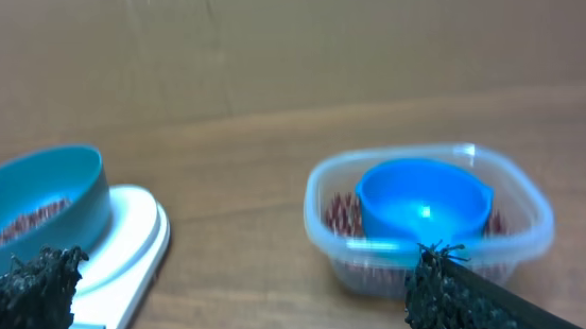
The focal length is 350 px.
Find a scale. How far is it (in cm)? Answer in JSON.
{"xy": [118, 271], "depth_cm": 30.2}
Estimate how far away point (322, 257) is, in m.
0.311
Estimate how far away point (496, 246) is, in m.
0.204
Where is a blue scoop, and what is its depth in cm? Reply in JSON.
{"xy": [427, 202], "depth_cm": 28.4}
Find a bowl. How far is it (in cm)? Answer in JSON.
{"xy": [56, 173], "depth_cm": 39.0}
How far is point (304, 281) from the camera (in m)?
0.292
